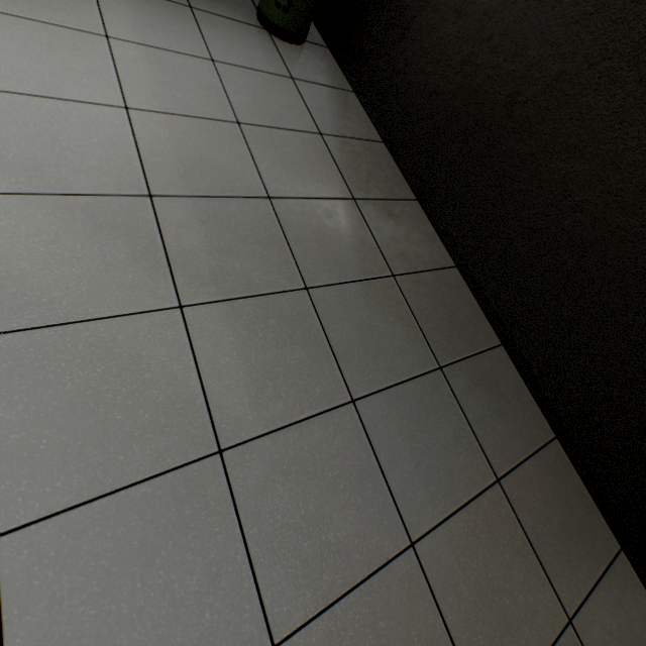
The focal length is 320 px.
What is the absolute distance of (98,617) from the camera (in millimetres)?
729

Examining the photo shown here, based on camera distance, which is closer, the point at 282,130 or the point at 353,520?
the point at 353,520

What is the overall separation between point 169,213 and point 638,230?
1.85 meters

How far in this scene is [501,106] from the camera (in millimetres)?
1613

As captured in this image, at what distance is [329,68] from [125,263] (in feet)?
7.11

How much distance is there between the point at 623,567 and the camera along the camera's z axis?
4.56 ft

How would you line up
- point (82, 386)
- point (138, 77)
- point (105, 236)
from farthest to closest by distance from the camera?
point (138, 77)
point (105, 236)
point (82, 386)

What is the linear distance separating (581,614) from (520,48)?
2.38 meters

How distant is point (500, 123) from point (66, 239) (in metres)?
1.97

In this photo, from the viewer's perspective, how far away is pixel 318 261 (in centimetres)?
146

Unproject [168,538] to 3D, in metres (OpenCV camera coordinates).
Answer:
(-0.40, 0.56, 0.84)

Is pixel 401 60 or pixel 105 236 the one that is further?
pixel 401 60

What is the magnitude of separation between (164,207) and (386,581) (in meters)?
1.52

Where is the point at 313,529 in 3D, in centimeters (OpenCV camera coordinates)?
(-3, 63, 98)

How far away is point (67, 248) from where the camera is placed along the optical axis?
1054mm

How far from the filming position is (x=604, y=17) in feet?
4.09

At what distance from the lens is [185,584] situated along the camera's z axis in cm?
81

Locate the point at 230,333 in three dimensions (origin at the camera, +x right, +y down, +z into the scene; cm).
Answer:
(-33, 4, 115)

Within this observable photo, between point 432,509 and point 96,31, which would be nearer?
point 432,509

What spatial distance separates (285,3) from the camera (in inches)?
81.0

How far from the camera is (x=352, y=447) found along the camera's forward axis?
1.14 m

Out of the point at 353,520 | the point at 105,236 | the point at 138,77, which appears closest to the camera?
the point at 353,520

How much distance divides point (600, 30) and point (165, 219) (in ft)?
6.07
